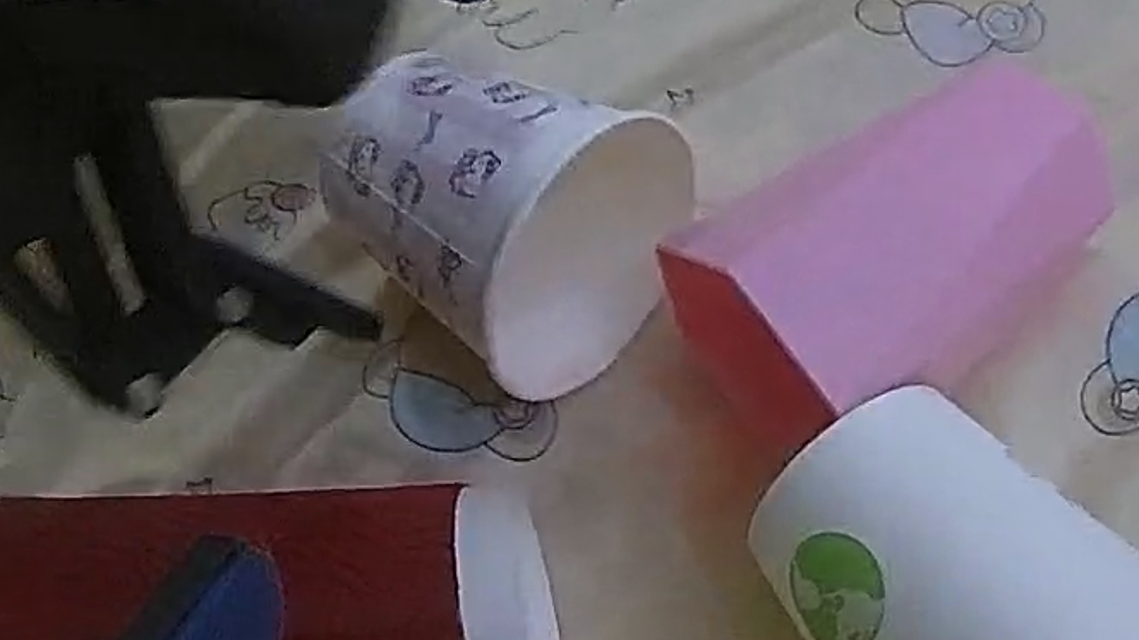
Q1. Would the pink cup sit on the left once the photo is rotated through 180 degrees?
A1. yes

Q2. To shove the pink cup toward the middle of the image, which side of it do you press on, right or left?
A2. right

